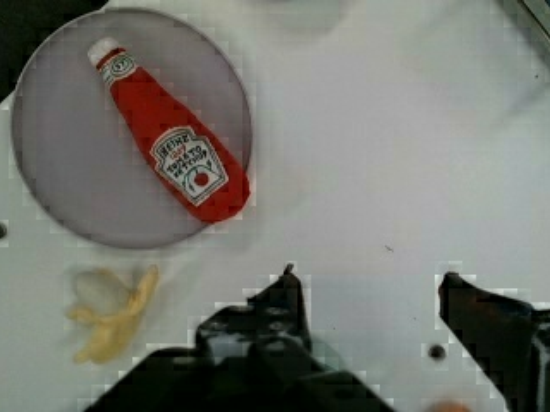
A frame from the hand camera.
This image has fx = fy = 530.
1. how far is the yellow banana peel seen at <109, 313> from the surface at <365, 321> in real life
~259 mm
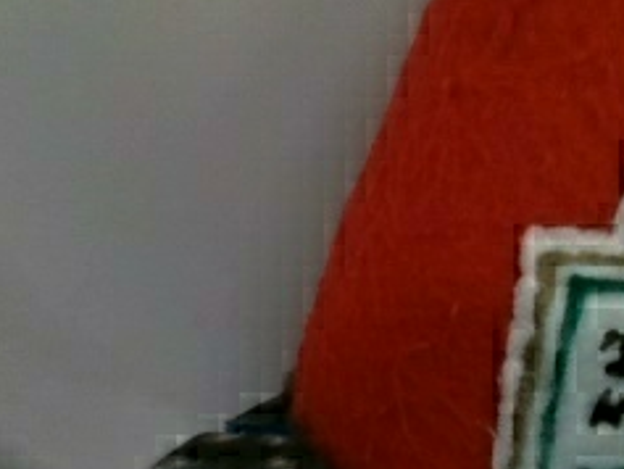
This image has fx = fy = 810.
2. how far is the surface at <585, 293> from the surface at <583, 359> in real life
~10 mm
